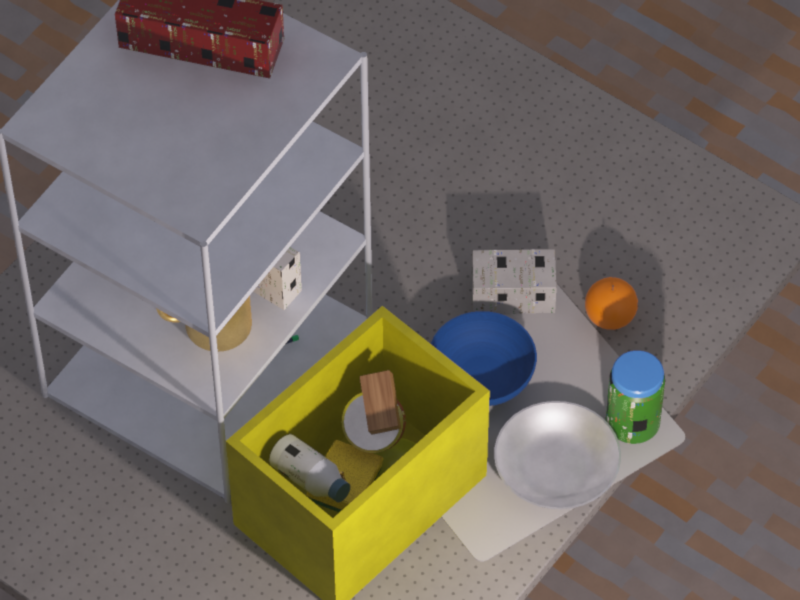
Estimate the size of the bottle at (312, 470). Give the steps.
Real span ~ 12.1 cm
Opposite edges: (275, 445), (347, 495)
Span in the image = sqrt((347 - 275)**2 + (495 - 445)**2) = 88 px
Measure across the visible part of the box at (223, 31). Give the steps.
Real span ~ 21.5 cm
Opposite edges: (116, 9), (282, 43)
Span in the image = sqrt((282 - 116)**2 + (43 - 9)**2) = 169 px
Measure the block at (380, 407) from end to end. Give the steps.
Real span ~ 8.2 cm
Opposite edges: (376, 373), (384, 431)
Span in the image = sqrt((384 - 376)**2 + (431 - 373)**2) = 59 px
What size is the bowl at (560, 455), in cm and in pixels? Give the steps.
Real span ~ 17.6 cm
Opposite edges: (494, 455), (620, 455)
Span in the image = 620 - 494 = 126 px
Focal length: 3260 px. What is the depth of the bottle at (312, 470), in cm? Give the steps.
Distance from the camera = focal length * real span / span in the image = 3260 * 12.1 / 88 = 448.2 cm
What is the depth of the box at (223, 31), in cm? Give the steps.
Distance from the camera = focal length * real span / span in the image = 3260 * 21.5 / 169 = 414.7 cm
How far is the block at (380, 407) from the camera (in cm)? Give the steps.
Distance from the camera = focal length * real span / span in the image = 3260 * 8.2 / 59 = 453.1 cm
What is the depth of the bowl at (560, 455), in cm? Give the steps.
Distance from the camera = focal length * real span / span in the image = 3260 * 17.6 / 126 = 455.4 cm
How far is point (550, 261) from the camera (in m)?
4.686
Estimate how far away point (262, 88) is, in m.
4.165
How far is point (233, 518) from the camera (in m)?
4.504
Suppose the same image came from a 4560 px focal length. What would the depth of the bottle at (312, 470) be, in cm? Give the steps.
Distance from the camera = focal length * real span / span in the image = 4560 * 12.1 / 88 = 627.0 cm
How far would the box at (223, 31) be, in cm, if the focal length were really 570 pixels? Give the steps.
Distance from the camera = focal length * real span / span in the image = 570 * 21.5 / 169 = 72.5 cm
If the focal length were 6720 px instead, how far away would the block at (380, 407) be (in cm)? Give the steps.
Distance from the camera = focal length * real span / span in the image = 6720 * 8.2 / 59 = 934.0 cm
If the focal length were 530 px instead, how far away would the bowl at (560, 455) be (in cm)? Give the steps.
Distance from the camera = focal length * real span / span in the image = 530 * 17.6 / 126 = 74.0 cm
